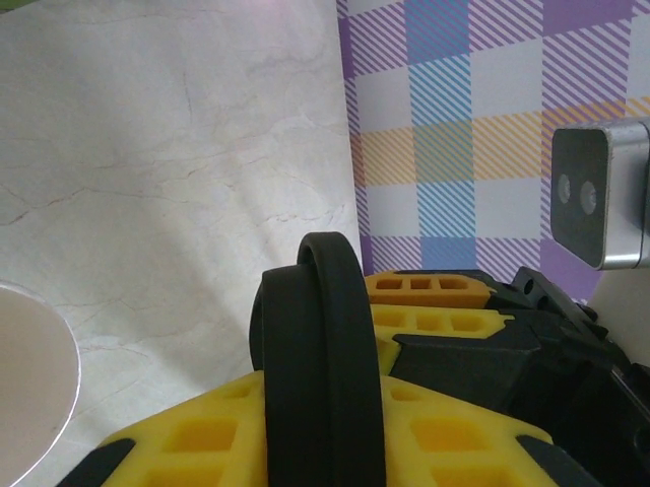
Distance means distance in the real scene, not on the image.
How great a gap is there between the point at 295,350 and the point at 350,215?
54.0cm

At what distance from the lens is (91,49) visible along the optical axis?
27.9 cm

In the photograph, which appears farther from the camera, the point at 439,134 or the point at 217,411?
the point at 439,134

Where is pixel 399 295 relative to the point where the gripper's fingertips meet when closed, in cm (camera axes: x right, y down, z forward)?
(2.8, -1.7, 5.2)

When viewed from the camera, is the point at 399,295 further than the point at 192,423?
Yes

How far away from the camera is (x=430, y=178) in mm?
619

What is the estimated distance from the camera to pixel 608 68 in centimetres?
47.2

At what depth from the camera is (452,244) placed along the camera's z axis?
63.1 cm

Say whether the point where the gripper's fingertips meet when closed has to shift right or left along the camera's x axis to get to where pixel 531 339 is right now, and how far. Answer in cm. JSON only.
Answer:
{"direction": "right", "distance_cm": 5.9}

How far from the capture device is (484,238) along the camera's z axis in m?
0.603

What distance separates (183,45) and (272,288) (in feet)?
1.088

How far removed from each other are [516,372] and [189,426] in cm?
8.4

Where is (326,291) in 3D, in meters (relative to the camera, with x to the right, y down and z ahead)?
(0.002, 0.010, 0.081)

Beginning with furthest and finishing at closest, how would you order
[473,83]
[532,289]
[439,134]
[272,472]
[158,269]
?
[439,134] > [473,83] > [158,269] > [532,289] > [272,472]

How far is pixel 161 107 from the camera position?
32.8 cm

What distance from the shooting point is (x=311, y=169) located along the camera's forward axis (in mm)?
516

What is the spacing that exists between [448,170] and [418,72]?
0.496 ft

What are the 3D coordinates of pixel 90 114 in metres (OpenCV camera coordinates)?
(-0.162, -0.093, 0.280)

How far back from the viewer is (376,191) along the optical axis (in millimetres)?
673

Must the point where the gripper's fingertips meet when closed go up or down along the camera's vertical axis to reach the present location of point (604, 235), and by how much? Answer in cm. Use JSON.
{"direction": "up", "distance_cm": 3.8}

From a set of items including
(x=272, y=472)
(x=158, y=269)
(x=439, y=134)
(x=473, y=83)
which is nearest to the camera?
(x=272, y=472)

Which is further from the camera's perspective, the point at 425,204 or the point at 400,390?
the point at 425,204

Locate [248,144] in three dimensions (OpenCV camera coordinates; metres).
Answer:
(-0.074, -0.105, 0.416)

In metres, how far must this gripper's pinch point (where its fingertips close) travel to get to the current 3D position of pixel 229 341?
0.331

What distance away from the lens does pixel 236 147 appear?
40.2 centimetres

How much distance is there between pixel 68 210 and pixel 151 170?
7.3 centimetres
